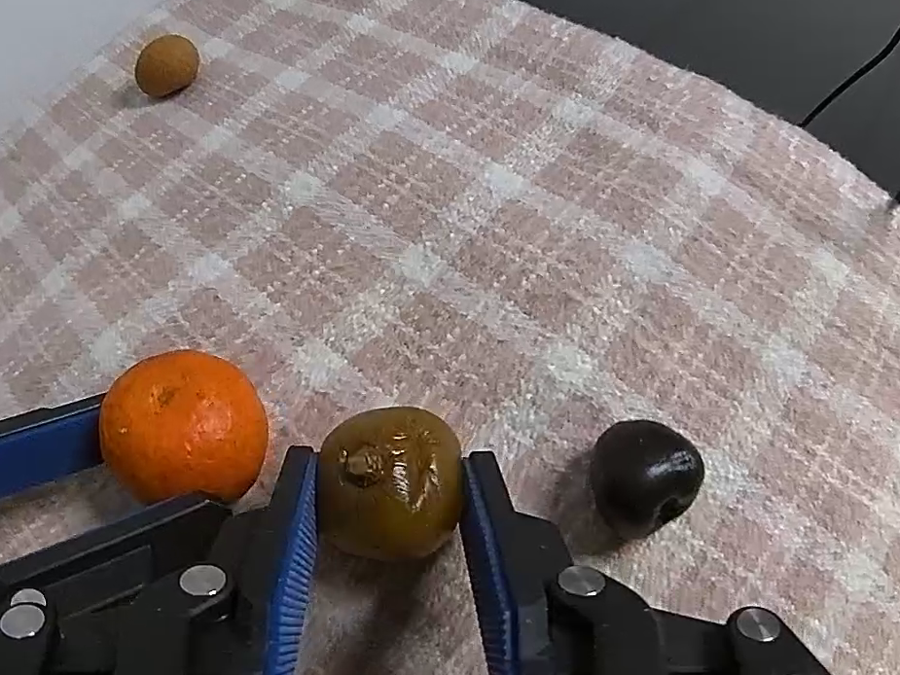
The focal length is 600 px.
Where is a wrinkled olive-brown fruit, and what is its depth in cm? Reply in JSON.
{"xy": [392, 495], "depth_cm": 10.7}
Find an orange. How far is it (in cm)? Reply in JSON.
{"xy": [183, 424], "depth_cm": 12.0}
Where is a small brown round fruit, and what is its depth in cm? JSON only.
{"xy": [166, 64], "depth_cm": 21.4}
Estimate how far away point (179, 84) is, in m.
0.221
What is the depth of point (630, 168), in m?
0.168
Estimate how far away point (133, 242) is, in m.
0.188
